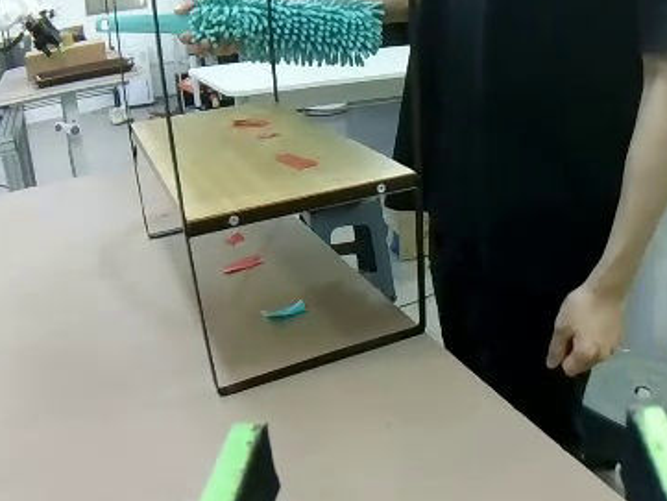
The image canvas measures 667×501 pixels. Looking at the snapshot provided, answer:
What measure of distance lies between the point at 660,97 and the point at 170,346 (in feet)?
1.761

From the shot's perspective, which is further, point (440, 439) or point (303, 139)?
point (303, 139)

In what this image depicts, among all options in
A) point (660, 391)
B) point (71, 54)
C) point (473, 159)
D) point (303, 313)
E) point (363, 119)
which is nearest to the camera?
point (303, 313)

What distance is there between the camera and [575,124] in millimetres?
664

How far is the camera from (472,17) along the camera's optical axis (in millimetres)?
693

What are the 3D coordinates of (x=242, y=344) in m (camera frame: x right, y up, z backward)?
(-0.090, -0.092, -0.646)

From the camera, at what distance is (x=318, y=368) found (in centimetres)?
60.1

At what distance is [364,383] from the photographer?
0.571 m

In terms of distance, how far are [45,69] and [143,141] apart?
191.0cm

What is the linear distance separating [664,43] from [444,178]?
13.63 inches

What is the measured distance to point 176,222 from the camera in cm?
94.9

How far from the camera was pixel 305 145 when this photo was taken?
677mm

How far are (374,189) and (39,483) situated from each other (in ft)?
1.208

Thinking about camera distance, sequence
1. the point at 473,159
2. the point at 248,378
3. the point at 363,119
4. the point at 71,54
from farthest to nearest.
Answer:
the point at 363,119, the point at 71,54, the point at 473,159, the point at 248,378

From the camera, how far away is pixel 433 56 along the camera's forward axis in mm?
794

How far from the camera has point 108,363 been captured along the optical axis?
0.626 m

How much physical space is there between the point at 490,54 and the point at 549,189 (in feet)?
0.544

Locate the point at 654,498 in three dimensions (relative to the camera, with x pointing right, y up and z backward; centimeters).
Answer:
(5.7, -4.6, -10.5)

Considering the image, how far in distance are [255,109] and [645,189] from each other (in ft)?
1.654

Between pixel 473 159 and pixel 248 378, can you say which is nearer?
pixel 248 378

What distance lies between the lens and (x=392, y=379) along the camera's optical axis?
1.884ft

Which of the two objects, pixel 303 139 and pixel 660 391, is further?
pixel 660 391

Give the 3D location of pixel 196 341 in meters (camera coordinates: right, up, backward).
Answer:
(-0.139, -0.091, -0.659)
